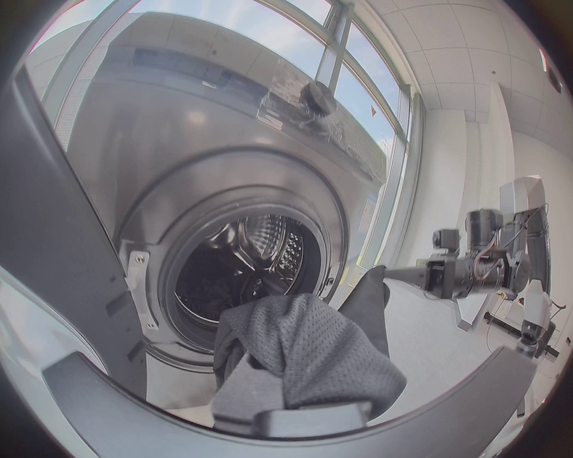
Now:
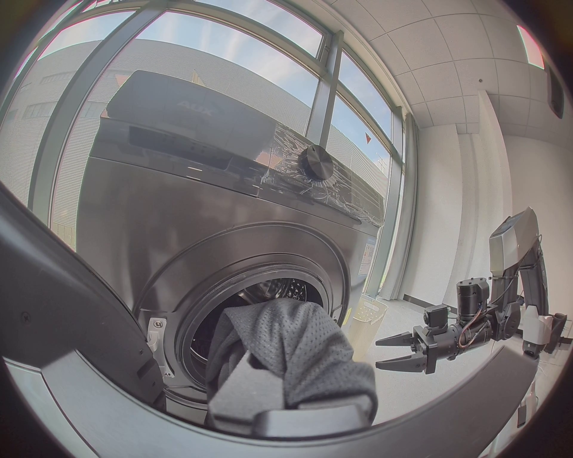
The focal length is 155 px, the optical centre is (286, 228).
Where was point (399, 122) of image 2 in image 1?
[406, 100]
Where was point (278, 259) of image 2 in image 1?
[275, 193]
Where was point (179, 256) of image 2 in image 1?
[168, 174]
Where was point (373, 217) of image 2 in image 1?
[375, 171]
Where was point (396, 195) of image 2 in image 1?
[398, 173]
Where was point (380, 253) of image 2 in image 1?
[377, 229]
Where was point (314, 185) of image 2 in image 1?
[315, 118]
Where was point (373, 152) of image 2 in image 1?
[378, 126]
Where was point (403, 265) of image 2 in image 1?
[399, 244]
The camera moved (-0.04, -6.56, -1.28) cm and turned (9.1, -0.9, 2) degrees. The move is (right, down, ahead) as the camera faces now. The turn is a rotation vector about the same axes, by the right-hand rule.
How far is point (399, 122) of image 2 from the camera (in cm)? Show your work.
Same point in image 1: (406, 100)
Lens distortion: too large to triangulate
Depth ≈ 172.3 cm
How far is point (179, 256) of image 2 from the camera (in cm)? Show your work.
Same point in image 1: (168, 174)
Lens distortion: too large to triangulate
Depth ≈ 16.0 cm
